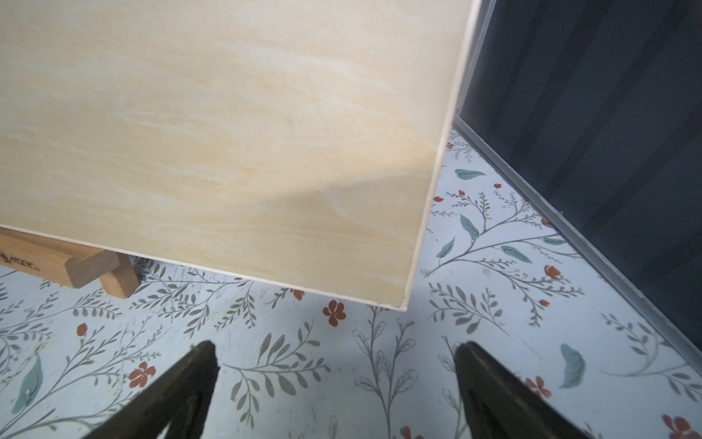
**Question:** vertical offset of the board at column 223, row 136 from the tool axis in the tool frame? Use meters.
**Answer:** 0.068 up

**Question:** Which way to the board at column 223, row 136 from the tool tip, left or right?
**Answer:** left

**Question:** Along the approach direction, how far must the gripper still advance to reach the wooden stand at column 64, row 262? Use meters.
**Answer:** 0.052

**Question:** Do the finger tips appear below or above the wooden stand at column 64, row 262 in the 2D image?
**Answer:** below

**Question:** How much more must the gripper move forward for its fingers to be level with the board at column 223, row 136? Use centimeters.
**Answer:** 5.3

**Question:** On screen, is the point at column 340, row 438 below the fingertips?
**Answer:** yes

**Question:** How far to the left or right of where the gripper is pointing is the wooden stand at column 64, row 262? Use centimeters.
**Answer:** 16.1 to the left

